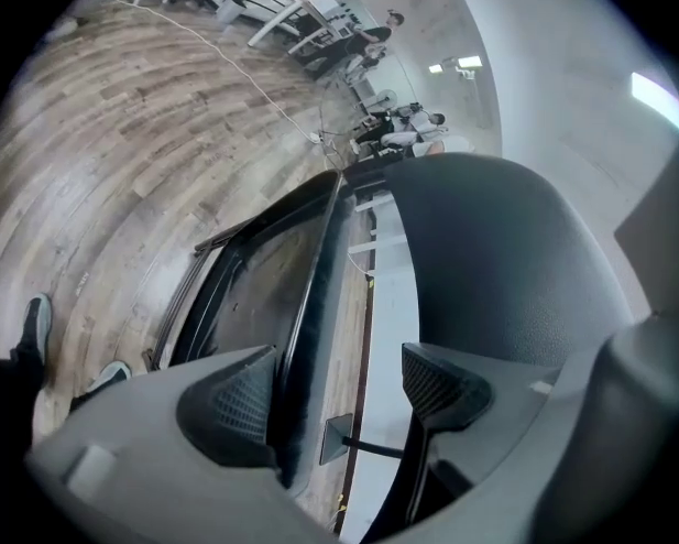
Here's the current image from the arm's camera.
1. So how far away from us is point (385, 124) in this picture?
2231 millimeters
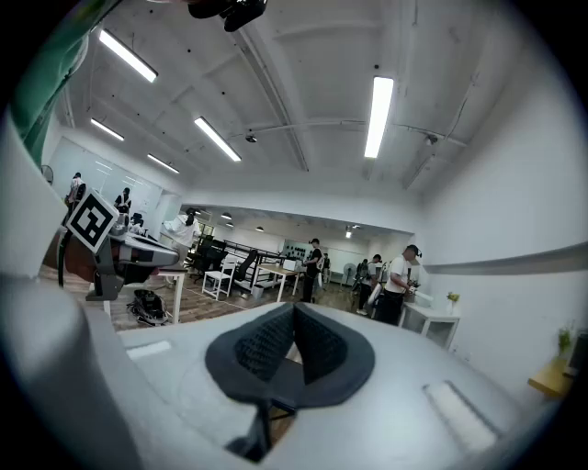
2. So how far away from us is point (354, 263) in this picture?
5735 millimeters
